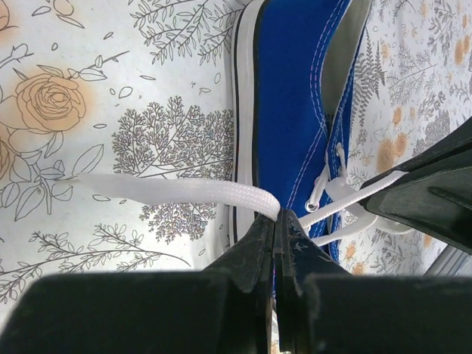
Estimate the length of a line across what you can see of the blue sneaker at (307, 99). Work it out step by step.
Real size ≈ 7.9 cm
Edge pixels: (233, 88), (351, 107)
Size in pixels = √((351 - 233)² + (107 - 88)²) = 120 px
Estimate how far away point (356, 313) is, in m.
0.031
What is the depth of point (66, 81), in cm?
15.2
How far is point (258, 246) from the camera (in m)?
0.095
